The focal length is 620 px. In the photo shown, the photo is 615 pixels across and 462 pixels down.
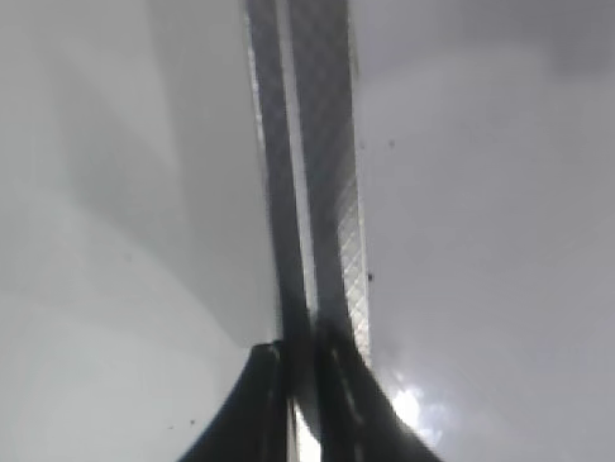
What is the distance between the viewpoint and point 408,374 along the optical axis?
12.3 centimetres

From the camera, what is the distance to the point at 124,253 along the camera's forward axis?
11.6 centimetres

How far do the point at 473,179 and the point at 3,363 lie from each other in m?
0.096

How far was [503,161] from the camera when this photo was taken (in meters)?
0.105

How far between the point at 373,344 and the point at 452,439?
26 mm

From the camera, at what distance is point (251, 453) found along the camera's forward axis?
8.0cm

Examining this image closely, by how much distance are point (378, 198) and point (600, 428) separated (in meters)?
0.071

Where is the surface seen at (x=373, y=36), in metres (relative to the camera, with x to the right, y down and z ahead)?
(0.010, -0.030, 0.095)

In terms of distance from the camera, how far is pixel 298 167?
3.98 inches

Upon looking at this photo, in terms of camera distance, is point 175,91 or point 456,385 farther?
point 456,385

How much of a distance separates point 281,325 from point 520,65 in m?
0.065

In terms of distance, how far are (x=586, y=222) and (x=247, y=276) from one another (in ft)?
0.202

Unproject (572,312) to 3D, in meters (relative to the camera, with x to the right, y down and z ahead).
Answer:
(0.049, 0.015, 0.117)

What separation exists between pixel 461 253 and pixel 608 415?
2.03 inches

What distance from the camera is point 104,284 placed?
0.118 metres

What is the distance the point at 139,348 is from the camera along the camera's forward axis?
12.4cm

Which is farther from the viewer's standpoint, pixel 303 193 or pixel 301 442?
pixel 301 442

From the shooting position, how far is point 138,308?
121mm

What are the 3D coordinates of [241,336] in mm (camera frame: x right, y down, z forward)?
(-14, 21, 127)

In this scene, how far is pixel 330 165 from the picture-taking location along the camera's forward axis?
10.1 cm
